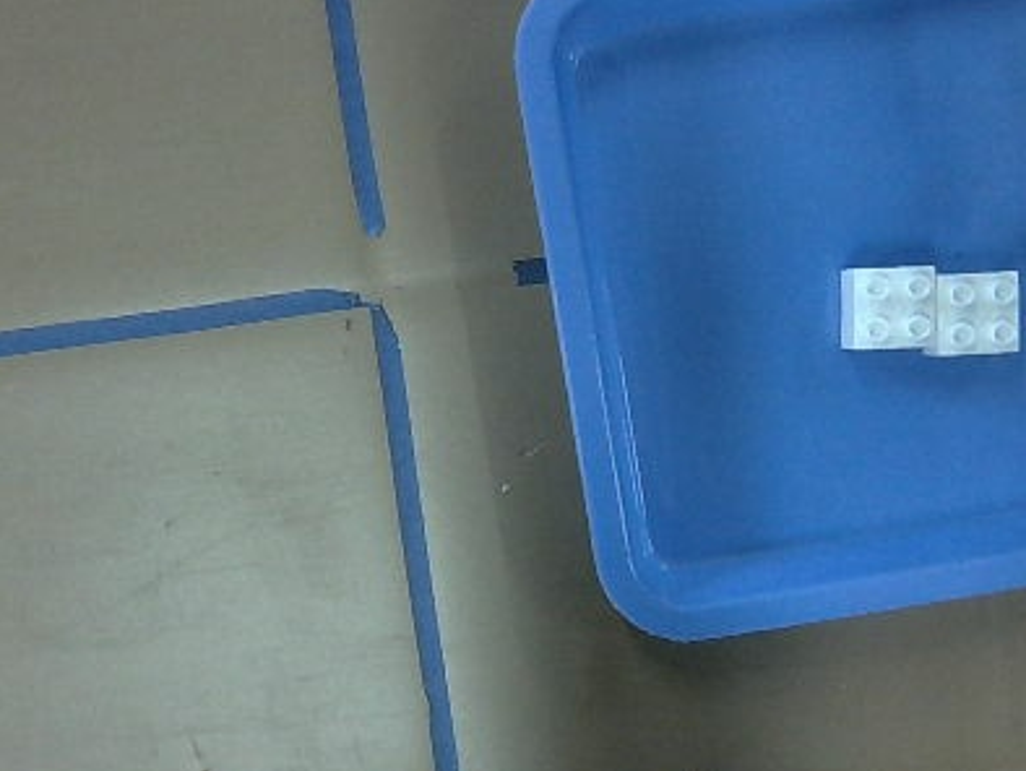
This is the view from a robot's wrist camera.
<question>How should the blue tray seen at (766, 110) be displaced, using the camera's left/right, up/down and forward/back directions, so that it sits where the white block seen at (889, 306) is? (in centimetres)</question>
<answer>4.6 right, 8.0 down, 1.1 back</answer>
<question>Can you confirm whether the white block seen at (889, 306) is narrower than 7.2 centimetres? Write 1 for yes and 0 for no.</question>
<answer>1</answer>
